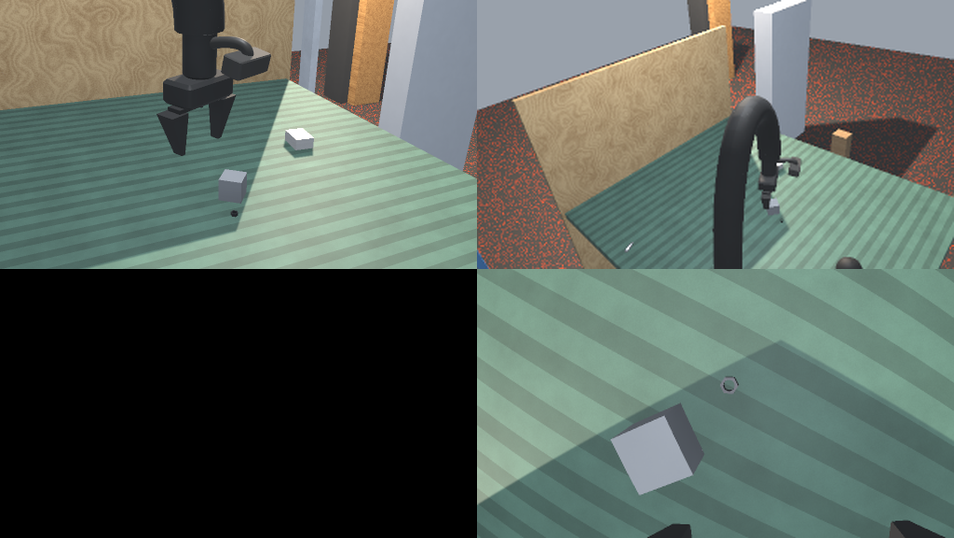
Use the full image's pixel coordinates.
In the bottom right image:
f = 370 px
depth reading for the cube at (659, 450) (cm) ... 20.4
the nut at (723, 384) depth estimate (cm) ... 22.3
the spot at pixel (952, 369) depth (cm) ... 20.4
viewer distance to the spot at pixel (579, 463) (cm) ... 25.5
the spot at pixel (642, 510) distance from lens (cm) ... 25.4
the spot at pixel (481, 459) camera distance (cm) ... 27.2
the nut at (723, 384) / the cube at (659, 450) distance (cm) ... 5.5
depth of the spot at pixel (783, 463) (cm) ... 23.2
